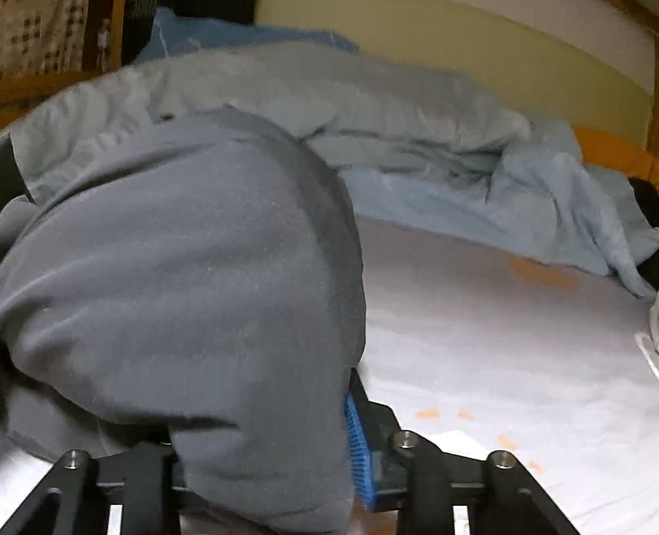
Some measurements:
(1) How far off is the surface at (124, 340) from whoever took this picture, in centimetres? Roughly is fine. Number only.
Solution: 7
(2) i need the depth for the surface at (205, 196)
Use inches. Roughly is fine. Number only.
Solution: 3
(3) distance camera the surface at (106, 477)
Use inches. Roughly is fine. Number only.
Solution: 2
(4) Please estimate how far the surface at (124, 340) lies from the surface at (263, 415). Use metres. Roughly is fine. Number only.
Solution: 0.04
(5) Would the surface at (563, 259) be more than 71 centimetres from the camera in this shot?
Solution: no
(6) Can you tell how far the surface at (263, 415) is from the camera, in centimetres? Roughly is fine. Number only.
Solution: 7
